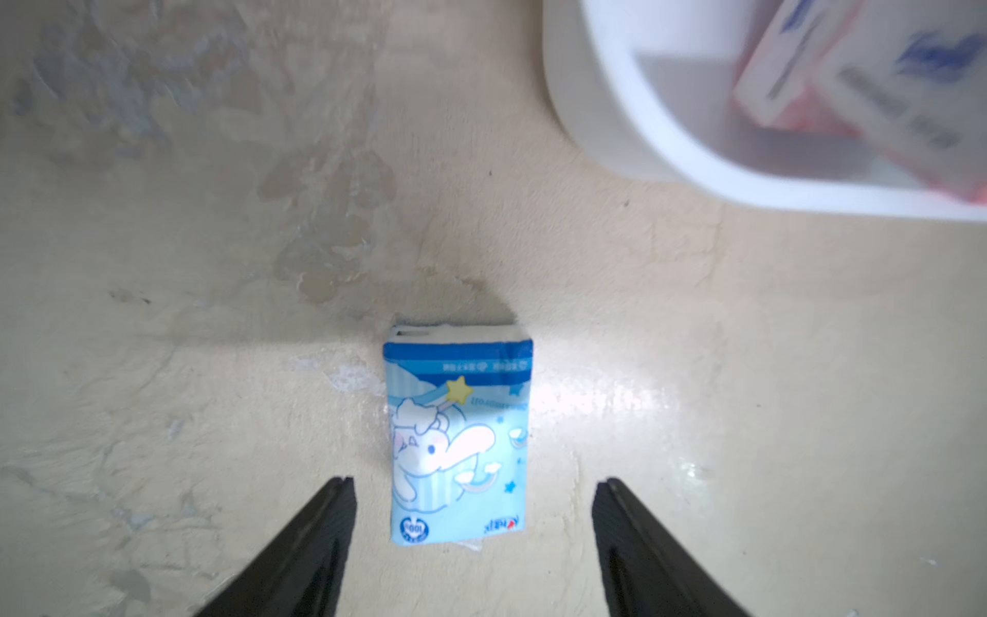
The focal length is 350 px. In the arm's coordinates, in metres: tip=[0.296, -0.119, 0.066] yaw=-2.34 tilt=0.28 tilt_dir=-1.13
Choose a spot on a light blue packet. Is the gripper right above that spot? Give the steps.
Light blue packet: at (459, 438)
Where the gripper would land: (471, 445)
Offset right in the picture ≈ -0.004 m
Offset up in the picture ≈ 0.001 m
Picture right, in the arm's axes = (cos(yaw), sin(yaw)) = (cos(-2.34), sin(-2.34)) = (-0.696, -0.718)
Picture up, in the arm's axes = (-sin(yaw), cos(yaw)) = (0.718, -0.696)
Move = offset right * picture right + offset up * picture up = -0.004 * (-0.696, -0.718) + 0.001 * (0.718, -0.696) = (0.004, 0.002) m
New position = tip + move = (0.296, -0.119) + (0.004, 0.002) = (0.300, -0.117) m
Length of the move = sqrt(0.004^2 + 0.002^2) = 0.004 m
Lined up (within 0.02 m)? 0.004 < 0.02, so yes
